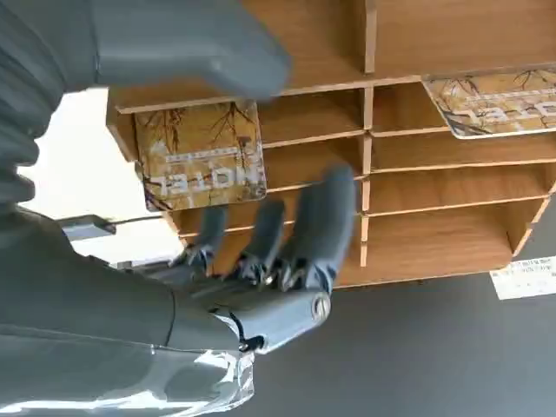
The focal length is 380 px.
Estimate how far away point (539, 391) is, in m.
0.251
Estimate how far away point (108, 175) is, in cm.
37.2
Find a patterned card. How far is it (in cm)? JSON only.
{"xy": [200, 145], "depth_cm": 15.8}
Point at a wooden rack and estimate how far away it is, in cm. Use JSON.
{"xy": [455, 193], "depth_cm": 19.9}
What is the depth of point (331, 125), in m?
0.170
